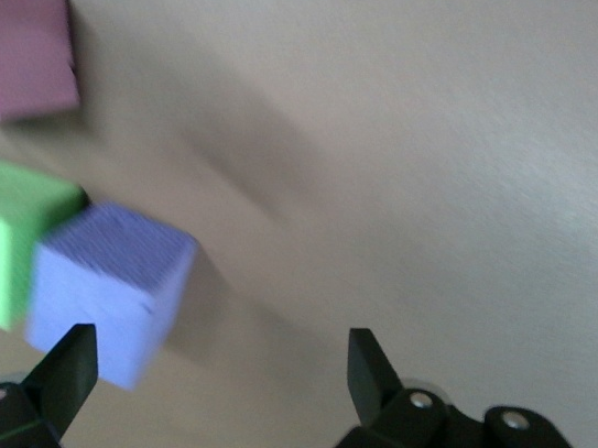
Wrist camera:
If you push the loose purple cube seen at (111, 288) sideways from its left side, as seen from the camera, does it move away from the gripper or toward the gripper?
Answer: toward the gripper
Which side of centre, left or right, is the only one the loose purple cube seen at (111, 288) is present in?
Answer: left
